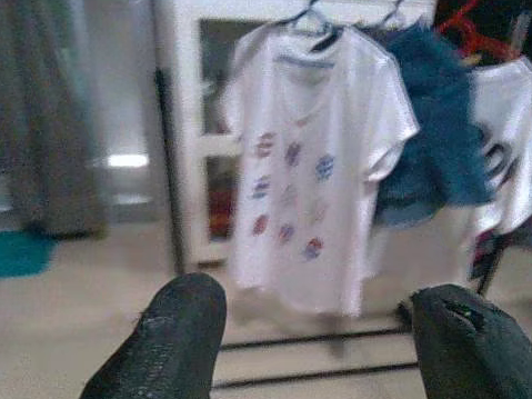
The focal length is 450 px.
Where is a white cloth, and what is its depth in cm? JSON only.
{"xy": [322, 119], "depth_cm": 84.3}
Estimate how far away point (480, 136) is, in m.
0.877
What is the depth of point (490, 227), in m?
0.936
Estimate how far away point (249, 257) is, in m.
1.043
